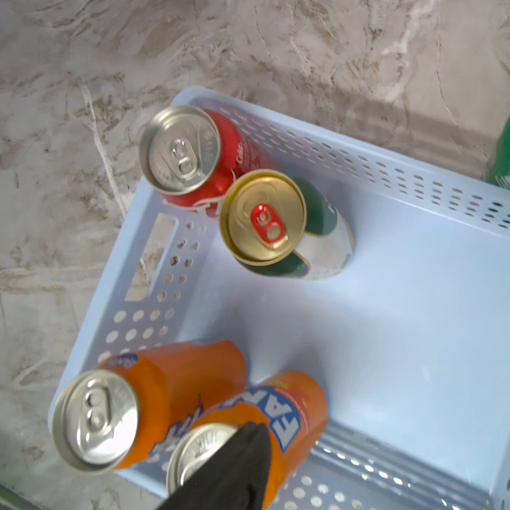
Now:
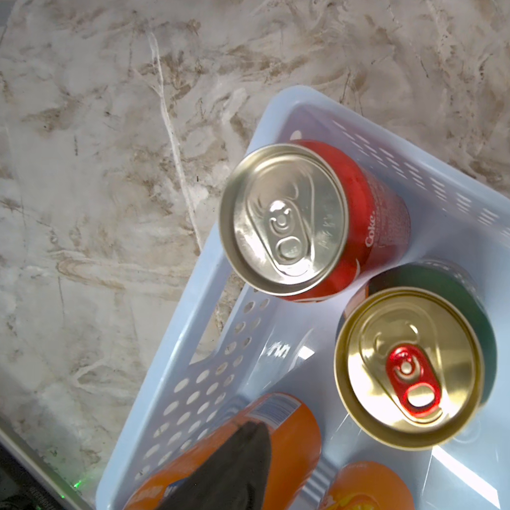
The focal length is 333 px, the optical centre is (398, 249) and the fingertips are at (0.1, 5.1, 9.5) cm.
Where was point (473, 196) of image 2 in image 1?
[321, 139]
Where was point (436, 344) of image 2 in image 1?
[278, 199]
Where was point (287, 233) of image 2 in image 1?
[183, 157]
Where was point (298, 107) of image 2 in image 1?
[194, 99]
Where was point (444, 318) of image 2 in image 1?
[281, 185]
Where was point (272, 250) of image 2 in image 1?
[175, 170]
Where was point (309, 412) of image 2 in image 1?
[233, 347]
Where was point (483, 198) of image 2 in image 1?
[329, 139]
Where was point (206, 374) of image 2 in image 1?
[141, 314]
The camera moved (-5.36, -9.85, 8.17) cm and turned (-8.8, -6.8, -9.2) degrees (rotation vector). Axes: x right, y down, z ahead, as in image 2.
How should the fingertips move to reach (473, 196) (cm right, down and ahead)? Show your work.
Same point in image 1: (321, 139)
Lens distortion: small
With the camera's turn undone = (321, 139) rotated by (8.8, 6.8, 9.2) degrees = (381, 73)
Parallax in y = 73 − 196 = -123 px
Pixels from centre = 73 − 249 = -176 px
Depth = (focal length × move down − pixels from centre × move ahead) / parallax = (333 × (-9.85) − (-176) × 8.17) / (-123) = (-3280.05 − (-1437.92)) / (-123) = -1842.13 / (-123) = 15.0 cm
Right of the camera ≈ 3.4 cm
Down from the camera ≈ -2.2 cm
From the fingertips = (right, down, depth) − fingertips = (3.4, -2.2, 15.0) − (0.1, 5.1, 9.5) = (3.3, -7.3, 5.5) cm
Would closing now pinch that exact spot? no
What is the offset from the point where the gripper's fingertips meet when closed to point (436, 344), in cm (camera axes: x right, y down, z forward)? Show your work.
Same point in image 1: (278, 199)
Lens distortion: small
With the camera's turn undone = (278, 199) rotated by (8.8, 6.8, 9.2) degrees = (331, 132)
Parallax in y = 132 − 344 = -212 px
Pixels from centre = 132 − 249 = -117 px
Depth = (focal length × move down − pixels from centre × move ahead) / parallax = (333 × (-9.85) − (-117) × 8.17) / (-212) = (-3280.05 − (-955.89)) / (-212) = -2324.16 / (-212) = 11.0 cm
Right of the camera ≈ 1.2 cm
Down from the camera ≈ 2.9 cm
From the fingertips = (right, down, depth) − fingertips = (1.2, 2.9, 11.0) − (0.1, 5.1, 9.5) = (1.1, -2.2, 1.5) cm
Would closing now pinch that exact spot? no
